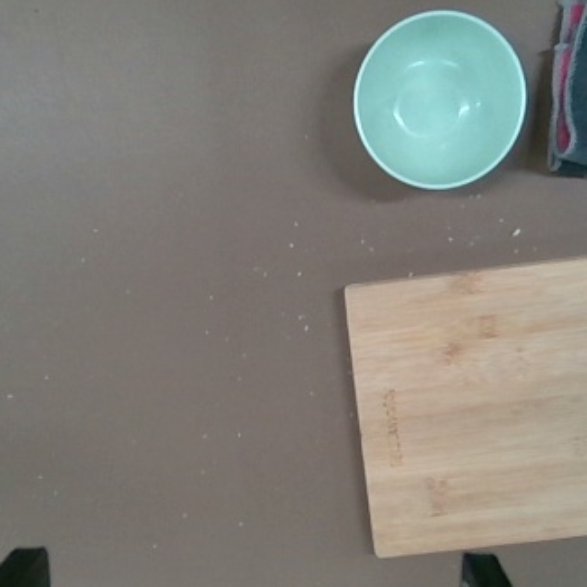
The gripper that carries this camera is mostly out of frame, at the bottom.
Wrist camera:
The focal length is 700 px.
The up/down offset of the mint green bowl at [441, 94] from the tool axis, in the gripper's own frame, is 181 millimeters up.
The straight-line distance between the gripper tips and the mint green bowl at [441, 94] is 434 millimeters.
